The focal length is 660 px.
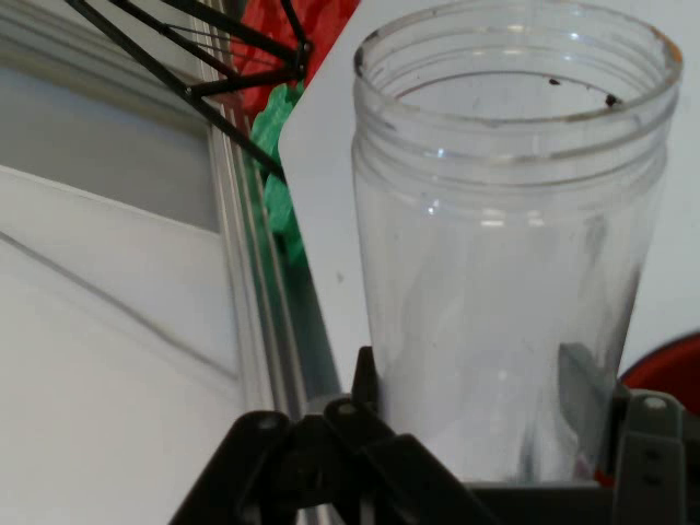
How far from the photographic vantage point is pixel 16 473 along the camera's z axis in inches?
23.53

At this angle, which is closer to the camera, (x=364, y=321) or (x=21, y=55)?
(x=364, y=321)

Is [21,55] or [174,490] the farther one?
[21,55]

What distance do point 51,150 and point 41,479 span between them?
0.492 metres

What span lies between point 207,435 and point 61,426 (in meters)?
0.154

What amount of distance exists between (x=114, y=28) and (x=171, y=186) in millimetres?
293

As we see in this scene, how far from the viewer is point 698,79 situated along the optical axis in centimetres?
40.1

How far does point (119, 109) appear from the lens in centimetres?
108.4

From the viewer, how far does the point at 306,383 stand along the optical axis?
77.8 centimetres

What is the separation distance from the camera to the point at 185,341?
2.677ft

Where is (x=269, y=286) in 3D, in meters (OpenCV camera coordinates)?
(-0.105, 0.031, 0.864)

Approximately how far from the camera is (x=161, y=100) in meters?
1.129

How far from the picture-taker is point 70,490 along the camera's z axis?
0.615 metres

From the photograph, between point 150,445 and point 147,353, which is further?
point 147,353

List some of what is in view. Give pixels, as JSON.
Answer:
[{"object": "jar", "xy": [509, 252]}]

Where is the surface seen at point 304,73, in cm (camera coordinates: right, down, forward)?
(-6.6, -27.5, 96.5)

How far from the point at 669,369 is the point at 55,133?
88.7 centimetres

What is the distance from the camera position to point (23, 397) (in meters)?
0.649
